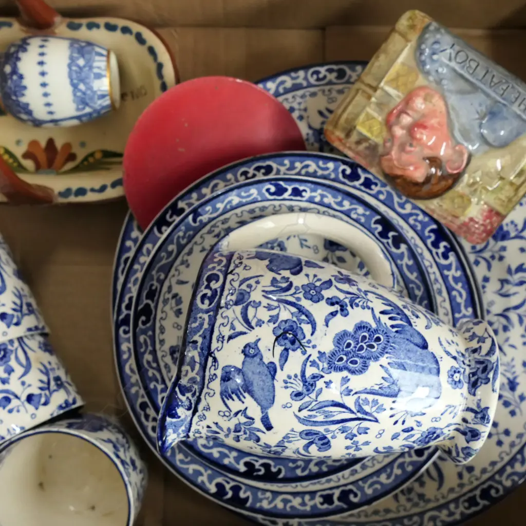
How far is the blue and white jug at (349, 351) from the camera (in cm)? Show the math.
Endpoints: (179, 353), (499, 353)
True span ≈ 19.0 cm
Span in pixels = 499 - 179 = 320 px
Focal length ≈ 710 px
Depth = focal length * true span / span in pixels = 710 * 19.0 / 320 = 42.2 cm
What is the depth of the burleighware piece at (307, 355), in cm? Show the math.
Endpoints: (180, 349), (498, 362)
True span ≈ 18.9 cm
Span in pixels = sqrt((498 - 180)^2 + (362 - 349)^2) = 318 px
Depth = focal length * true span / span in pixels = 710 * 18.9 / 318 = 42.2 cm
